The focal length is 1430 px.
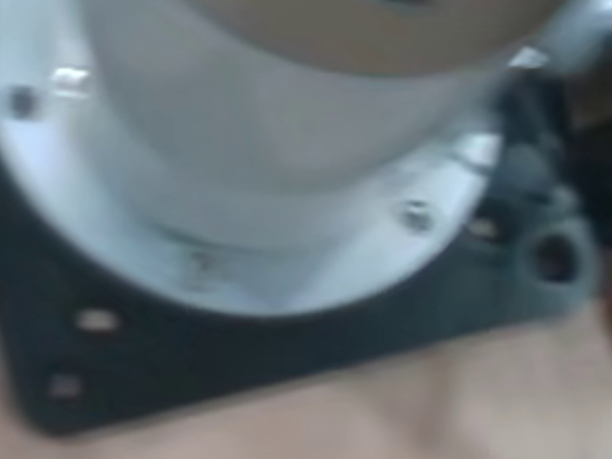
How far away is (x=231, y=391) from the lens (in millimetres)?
327

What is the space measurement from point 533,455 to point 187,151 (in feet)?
0.429

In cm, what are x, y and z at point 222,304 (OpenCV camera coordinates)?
(-1.8, 1.7, 31.5)

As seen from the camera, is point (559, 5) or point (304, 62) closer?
point (559, 5)

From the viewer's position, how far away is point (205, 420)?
1.074 feet

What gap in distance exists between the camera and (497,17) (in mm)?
184

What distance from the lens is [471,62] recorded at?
0.196 m

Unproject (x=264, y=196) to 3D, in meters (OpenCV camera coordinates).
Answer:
(-0.007, -0.006, 0.259)

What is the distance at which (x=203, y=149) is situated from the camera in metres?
0.253

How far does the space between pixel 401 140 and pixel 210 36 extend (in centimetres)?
3.4

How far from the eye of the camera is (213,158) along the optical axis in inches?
9.99

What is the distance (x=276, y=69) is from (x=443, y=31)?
0.034 m

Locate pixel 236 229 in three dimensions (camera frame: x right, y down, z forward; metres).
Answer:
(-0.014, 0.000, 0.280)

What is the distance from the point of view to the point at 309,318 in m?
0.319

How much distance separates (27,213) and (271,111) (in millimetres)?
115

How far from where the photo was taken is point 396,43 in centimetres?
19.3

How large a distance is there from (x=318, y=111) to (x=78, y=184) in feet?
0.364

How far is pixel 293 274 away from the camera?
11.93 inches
